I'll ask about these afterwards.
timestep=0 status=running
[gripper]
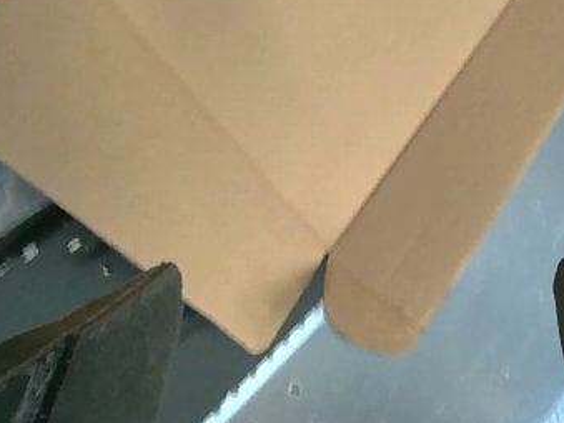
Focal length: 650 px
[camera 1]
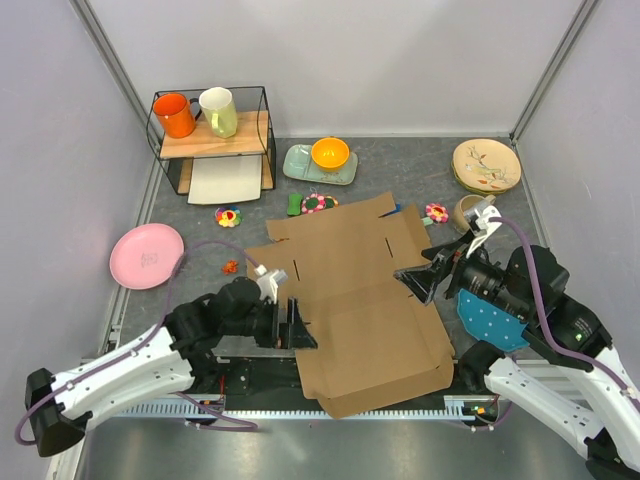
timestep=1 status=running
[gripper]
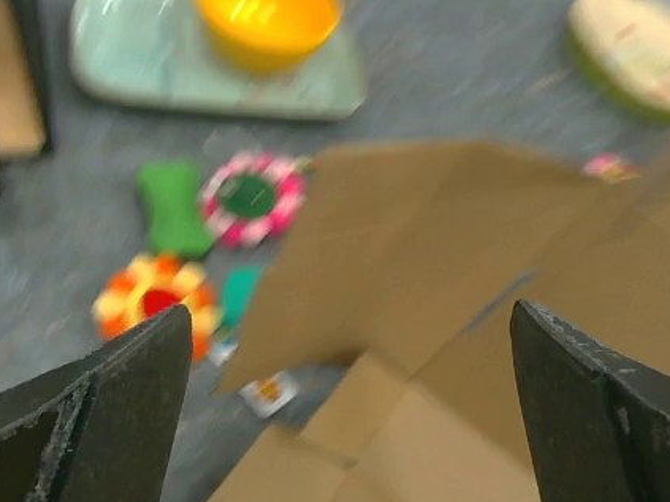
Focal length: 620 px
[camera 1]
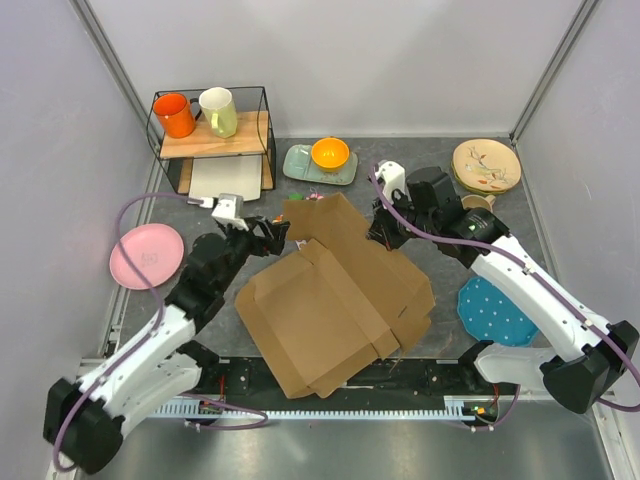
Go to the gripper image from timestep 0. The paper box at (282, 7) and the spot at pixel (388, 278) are 0.133 meters apart.
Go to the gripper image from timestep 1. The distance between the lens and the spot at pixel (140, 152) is 0.438 meters.
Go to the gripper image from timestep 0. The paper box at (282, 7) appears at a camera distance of 0.248 meters.
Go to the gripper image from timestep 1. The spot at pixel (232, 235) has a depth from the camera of 0.408 meters.
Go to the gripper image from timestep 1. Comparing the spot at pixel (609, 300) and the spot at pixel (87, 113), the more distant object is the spot at pixel (87, 113).
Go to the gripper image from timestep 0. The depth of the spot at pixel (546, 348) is 0.536 meters.
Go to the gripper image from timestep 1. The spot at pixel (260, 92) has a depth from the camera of 0.492 meters.
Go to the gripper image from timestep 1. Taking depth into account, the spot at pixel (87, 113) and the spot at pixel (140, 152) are 0.048 meters apart.
